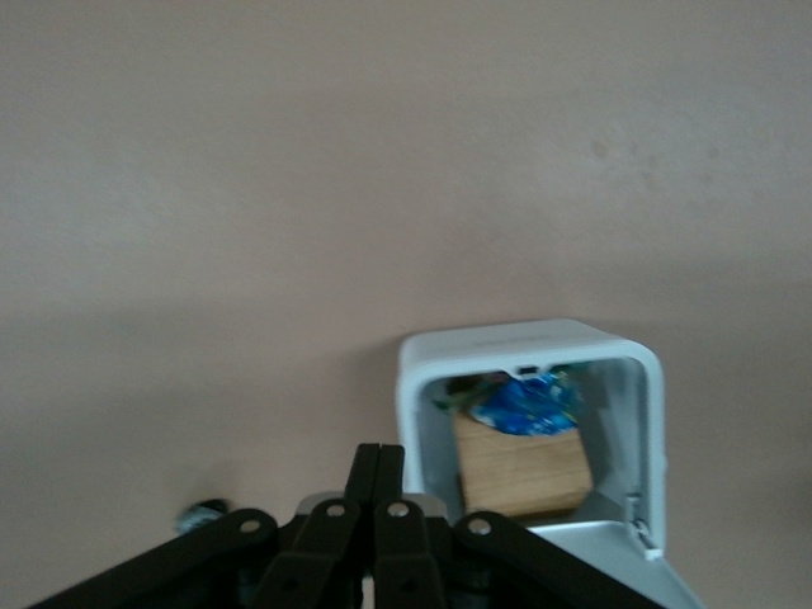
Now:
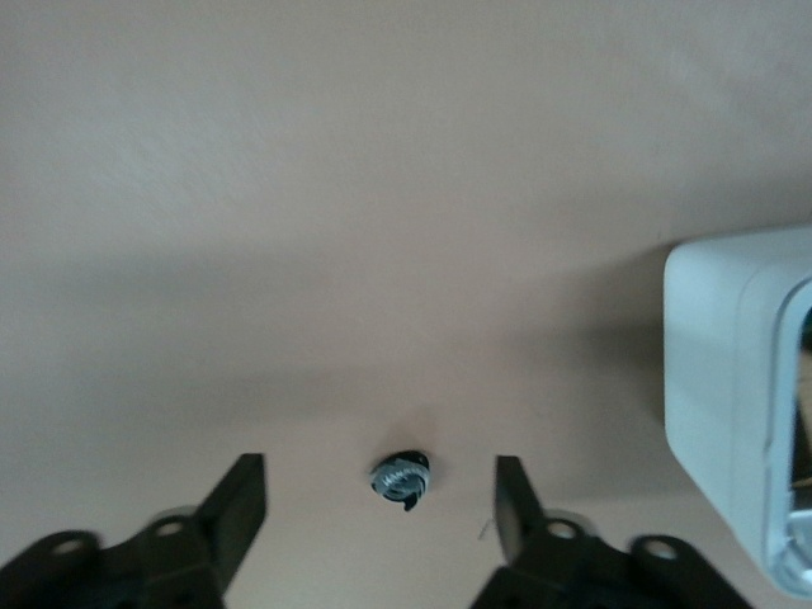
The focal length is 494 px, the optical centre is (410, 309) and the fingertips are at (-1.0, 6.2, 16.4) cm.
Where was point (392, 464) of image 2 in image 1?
[194, 511]
